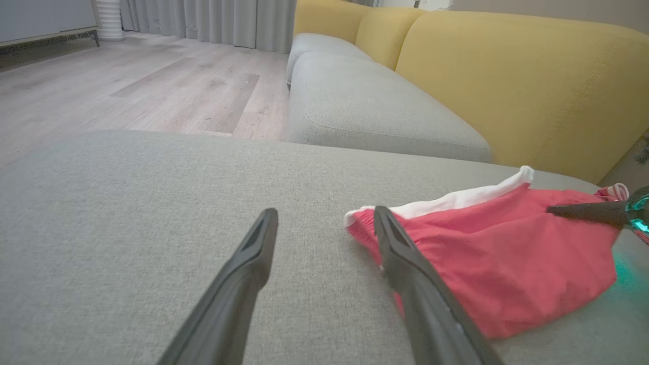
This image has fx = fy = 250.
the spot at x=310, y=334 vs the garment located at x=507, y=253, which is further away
The garment located at x=507, y=253

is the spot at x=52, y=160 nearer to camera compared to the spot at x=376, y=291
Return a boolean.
False

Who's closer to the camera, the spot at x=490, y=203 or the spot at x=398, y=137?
The spot at x=490, y=203

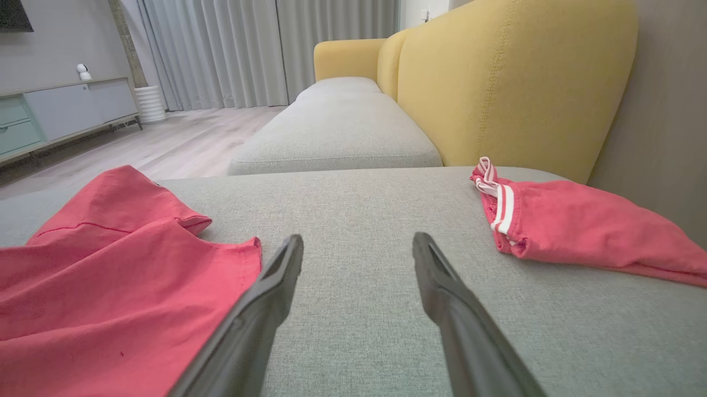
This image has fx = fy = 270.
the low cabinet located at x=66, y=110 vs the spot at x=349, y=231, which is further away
The low cabinet located at x=66, y=110

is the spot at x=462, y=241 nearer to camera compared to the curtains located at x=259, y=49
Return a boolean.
True

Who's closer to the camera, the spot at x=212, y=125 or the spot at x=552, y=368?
The spot at x=552, y=368

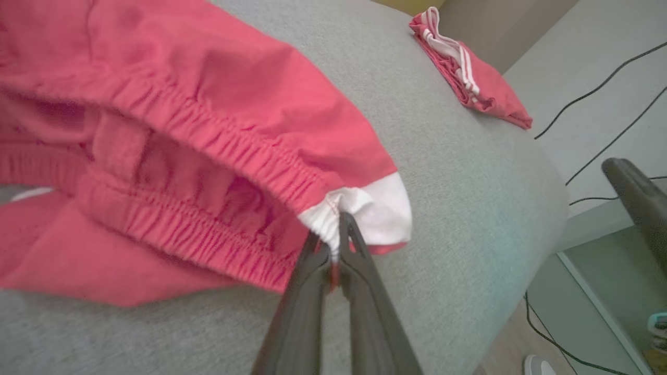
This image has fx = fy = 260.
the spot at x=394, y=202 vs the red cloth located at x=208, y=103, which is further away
The spot at x=394, y=202

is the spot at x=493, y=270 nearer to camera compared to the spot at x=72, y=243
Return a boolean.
False

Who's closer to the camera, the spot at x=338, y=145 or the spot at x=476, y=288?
The spot at x=338, y=145

